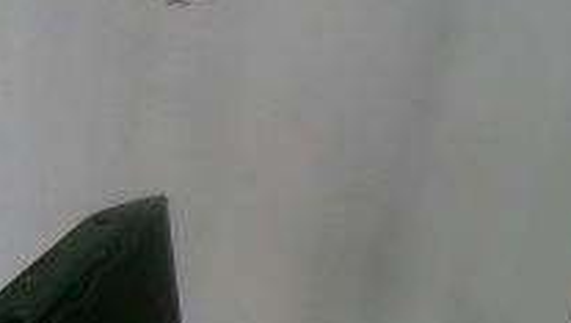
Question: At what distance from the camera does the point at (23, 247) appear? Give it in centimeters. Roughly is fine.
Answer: 22

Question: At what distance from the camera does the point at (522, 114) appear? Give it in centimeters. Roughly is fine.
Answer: 20

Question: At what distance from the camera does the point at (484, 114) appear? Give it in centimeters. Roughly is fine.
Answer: 20

